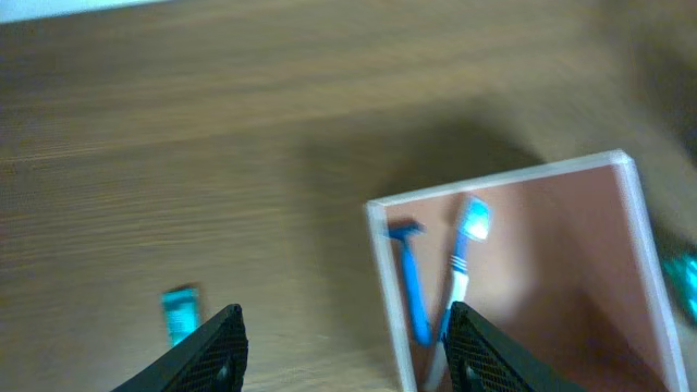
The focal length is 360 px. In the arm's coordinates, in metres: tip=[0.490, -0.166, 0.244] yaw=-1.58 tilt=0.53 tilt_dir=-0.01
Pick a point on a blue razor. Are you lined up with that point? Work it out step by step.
Blue razor: at (403, 232)
Where the gripper would land: (348, 251)
Error right in the image ≈ 0.053 m
Error up in the image ≈ 0.018 m
Image right, in the arm's axes = (cos(yaw), sin(yaw)) = (cos(-1.58), sin(-1.58)) = (-0.009, -1.000)
Image up, in the arm's axes = (-sin(yaw), cos(yaw)) = (1.000, -0.009)
Move = error right × image right + error up × image up = 0.053 × (-0.009, -1.000) + 0.018 × (1.000, -0.009) = (0.018, -0.053) m
Target = tip + move = (0.490, -0.166) + (0.018, -0.053) = (0.508, -0.219) m
Distance to move = √(0.018² + (-0.053)²) = 0.056 m
Lined up (within 0.02 m)? 0.056 ≥ 0.02, so no
